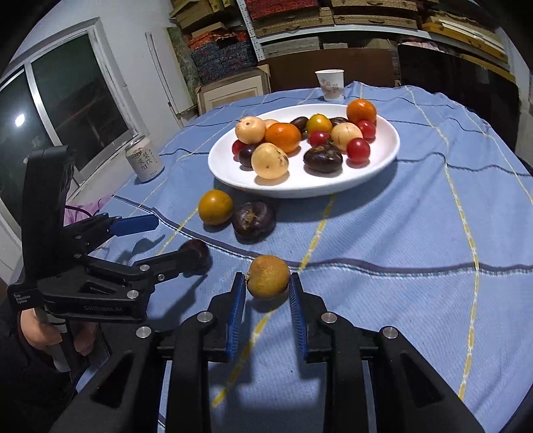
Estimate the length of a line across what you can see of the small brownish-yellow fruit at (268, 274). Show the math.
Actual size ≈ 2.8 cm
Edges: (268, 254), (268, 298)
Size in pixels = 298 − 254 = 44 px
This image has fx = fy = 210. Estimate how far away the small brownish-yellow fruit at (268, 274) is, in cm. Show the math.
Depth = focal length × actual size / size in pixels = 210 × 2.8 / 44 = 13.4 cm
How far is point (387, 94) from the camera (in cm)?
41.4
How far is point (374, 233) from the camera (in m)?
0.154
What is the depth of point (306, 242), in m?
0.175
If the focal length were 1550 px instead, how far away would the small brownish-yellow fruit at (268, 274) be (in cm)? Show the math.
Depth = focal length × actual size / size in pixels = 1550 × 2.8 / 44 = 98.6 cm
